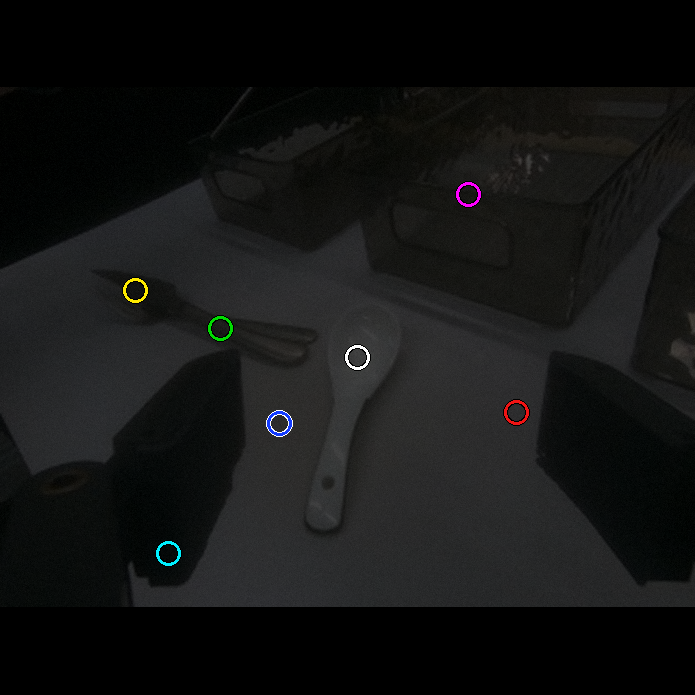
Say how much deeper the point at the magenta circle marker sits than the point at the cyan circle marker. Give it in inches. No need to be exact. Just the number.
7

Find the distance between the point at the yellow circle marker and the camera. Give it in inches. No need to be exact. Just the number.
15

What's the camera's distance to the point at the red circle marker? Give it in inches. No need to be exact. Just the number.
9

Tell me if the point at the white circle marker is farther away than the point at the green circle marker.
no

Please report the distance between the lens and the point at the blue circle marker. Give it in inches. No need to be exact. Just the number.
10

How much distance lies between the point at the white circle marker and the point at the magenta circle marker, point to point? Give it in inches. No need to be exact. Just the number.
4

